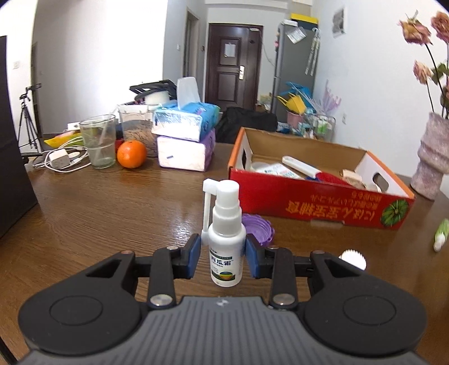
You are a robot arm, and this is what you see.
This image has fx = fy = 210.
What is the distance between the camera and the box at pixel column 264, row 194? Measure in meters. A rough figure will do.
Roughly 0.28 m from the viewpoint.
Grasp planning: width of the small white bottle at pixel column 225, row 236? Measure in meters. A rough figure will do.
Roughly 0.03 m.
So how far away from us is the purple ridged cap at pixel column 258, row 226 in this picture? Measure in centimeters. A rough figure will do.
It's about 25 cm away.
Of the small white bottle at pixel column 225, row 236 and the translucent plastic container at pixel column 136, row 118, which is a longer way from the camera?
The translucent plastic container is the more distant one.
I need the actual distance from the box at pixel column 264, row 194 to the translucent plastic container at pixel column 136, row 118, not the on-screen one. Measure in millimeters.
317 mm or so.
